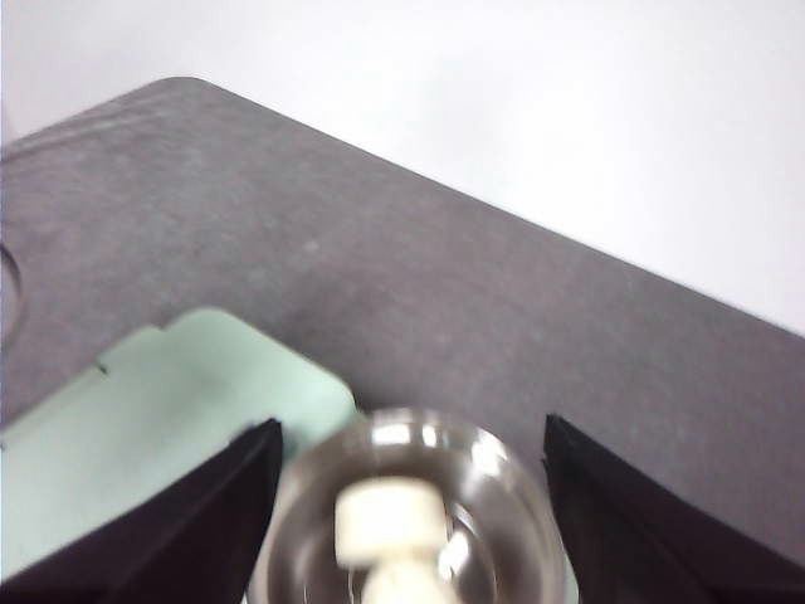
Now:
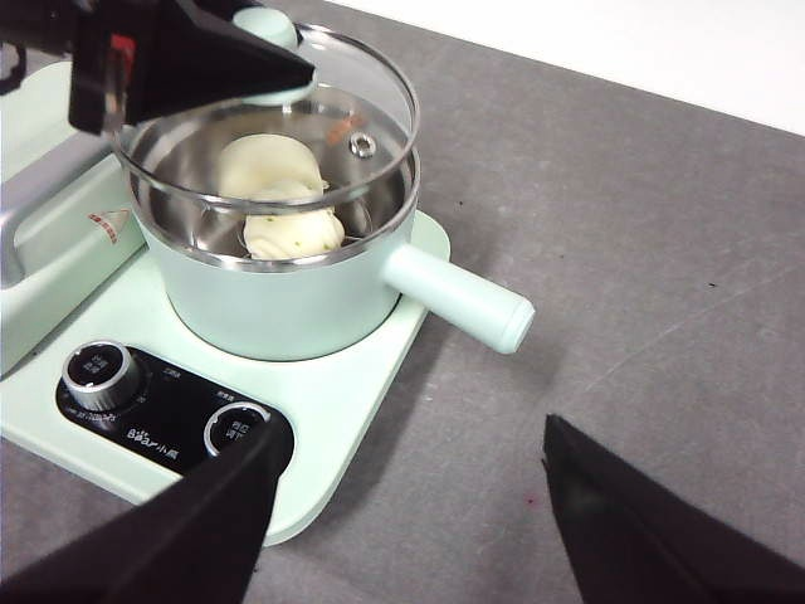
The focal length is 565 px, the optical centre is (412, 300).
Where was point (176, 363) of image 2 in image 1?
out of view
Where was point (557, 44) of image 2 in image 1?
[703, 271]
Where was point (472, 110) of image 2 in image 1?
[603, 345]
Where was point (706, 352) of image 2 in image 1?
out of view
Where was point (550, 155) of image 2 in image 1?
[691, 420]
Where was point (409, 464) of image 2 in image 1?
out of view
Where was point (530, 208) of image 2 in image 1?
hidden
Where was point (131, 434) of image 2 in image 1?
out of view
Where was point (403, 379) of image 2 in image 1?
out of view
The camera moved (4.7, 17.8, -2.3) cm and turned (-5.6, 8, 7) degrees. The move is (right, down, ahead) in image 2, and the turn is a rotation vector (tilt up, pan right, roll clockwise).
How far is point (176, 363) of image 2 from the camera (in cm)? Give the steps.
Match in image 1: out of view, so can't triangulate
Estimated depth ≈ 32.5 cm
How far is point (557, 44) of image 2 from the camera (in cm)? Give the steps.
Match in image 1: (703, 271)
Lens distortion: small
Without the rotation = (703, 271) rotated by (5.6, -8, -7) degrees = (604, 189)
Disparity in y = 189 - 44 = 145 px
Pixels from centre = 189 - 300 = -111 px
Depth = (focal length × move down - pixels from centre × move ahead) / disparity = (565 × 17.8 - (-111) × (-2.3)) / 145 = (10057 - 255.3) / 145 = 9801.7 / 145 = 67.6 cm
